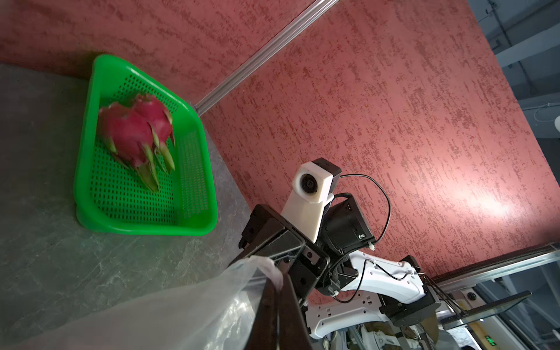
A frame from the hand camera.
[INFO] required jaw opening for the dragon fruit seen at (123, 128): 0.089 m
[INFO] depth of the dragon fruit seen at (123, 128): 0.379 m
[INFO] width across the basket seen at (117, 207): 0.284 m
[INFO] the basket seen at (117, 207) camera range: 0.381 m
